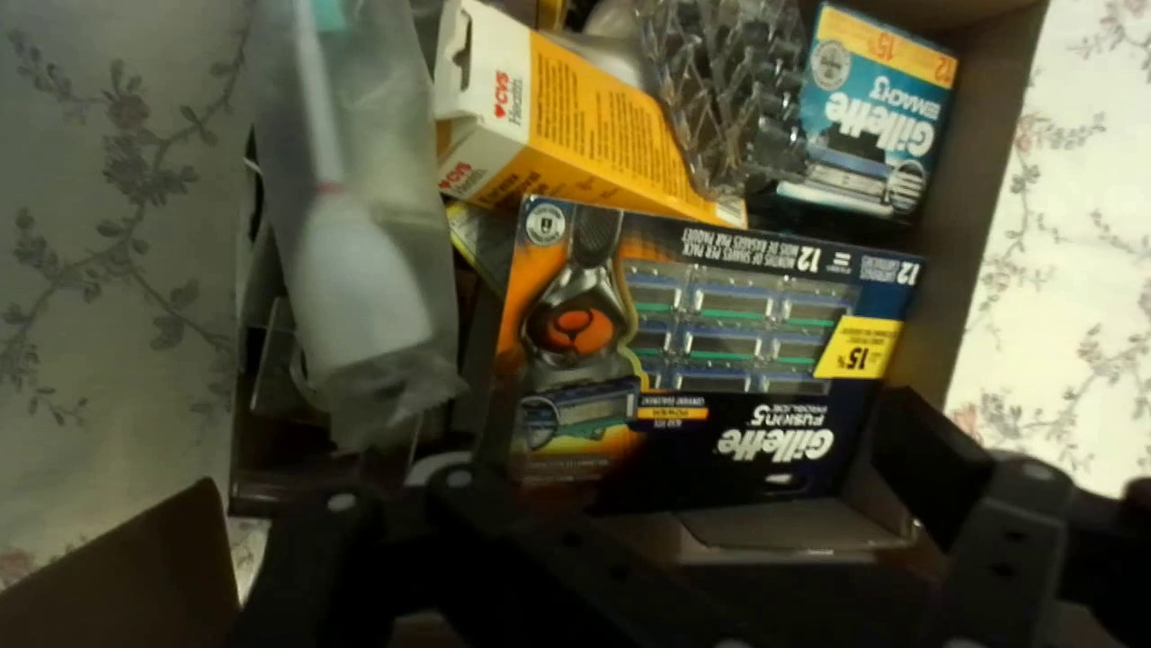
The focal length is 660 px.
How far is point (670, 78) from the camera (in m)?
0.258
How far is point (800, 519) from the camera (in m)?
0.307
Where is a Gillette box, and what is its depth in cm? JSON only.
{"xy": [697, 343], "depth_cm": 26.9}
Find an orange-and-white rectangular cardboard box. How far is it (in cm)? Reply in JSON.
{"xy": [553, 131], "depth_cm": 22.1}
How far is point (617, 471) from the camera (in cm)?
27.4
